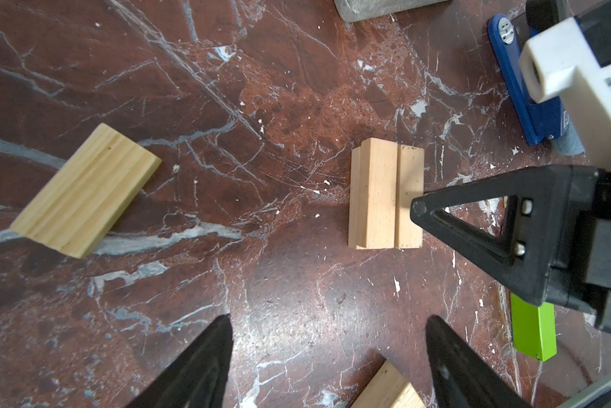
Prompt: If the gripper heads right from where it is now, is it moving away from the grooved pale block at pixel x=374, y=208? Yes or no?
Response: No

Prompt: which way from the lime green block at pixel x=533, y=327 is the gripper in the image, left or right?
Response: Left

Prompt: Relative to the pale wood block at pixel x=68, y=217, how far left/right, up/down and forward/back is the lime green block at pixel x=533, y=327, using the camera's directions? Answer in centimeters.
Response: Right by 35.2 centimetres, down by 12.5 centimetres, forward by 14.0 centimetres

Prompt: If the robot picked up the lime green block at pixel x=533, y=327 and set it down at the grooved pale block at pixel x=374, y=208, would the object move farther from the camera or closer to the camera?
Response: Closer

Prompt: Up or down in the image: which way must the lime green block at pixel x=533, y=327 move to reach the grooved pale block at pixel x=374, y=208?
Response: Up

